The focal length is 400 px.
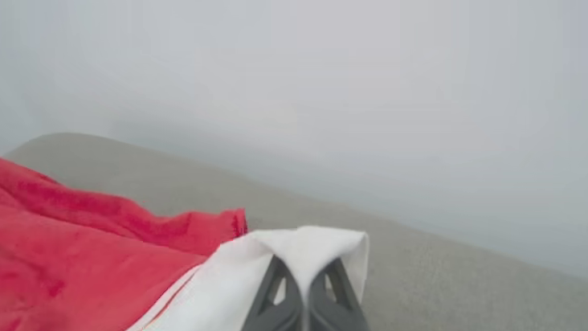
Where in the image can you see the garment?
(9, 279)

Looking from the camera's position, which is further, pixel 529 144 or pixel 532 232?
pixel 532 232

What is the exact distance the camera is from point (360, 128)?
1.916ft

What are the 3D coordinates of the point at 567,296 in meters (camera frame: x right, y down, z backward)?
(0.286, 0.137, -0.408)

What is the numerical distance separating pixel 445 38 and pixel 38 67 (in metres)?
0.801

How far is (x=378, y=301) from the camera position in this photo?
0.396 metres

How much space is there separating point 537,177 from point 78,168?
0.642m

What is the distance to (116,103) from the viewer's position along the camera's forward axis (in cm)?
79.6

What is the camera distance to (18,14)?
75.1 centimetres

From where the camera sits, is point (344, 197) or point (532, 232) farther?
point (344, 197)

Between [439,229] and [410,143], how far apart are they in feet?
0.550

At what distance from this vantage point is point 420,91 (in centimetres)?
51.1

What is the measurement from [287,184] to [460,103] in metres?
0.334

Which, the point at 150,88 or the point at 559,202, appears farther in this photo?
the point at 150,88

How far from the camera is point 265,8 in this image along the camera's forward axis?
528 mm

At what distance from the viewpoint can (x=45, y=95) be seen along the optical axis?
88.6cm

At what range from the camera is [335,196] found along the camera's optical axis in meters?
0.690

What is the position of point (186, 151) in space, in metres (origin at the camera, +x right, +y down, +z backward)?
(-0.212, -0.027, -0.796)
